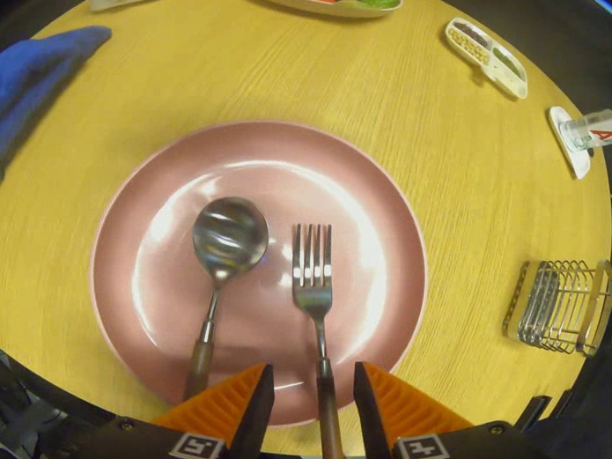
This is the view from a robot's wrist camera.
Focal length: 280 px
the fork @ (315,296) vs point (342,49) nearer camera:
fork @ (315,296)
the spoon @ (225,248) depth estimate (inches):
5.2
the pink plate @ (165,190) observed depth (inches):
5.8
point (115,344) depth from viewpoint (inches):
4.5
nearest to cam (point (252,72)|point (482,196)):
point (252,72)
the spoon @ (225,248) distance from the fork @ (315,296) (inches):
2.5
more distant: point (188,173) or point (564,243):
point (564,243)
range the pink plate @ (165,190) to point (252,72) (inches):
4.6
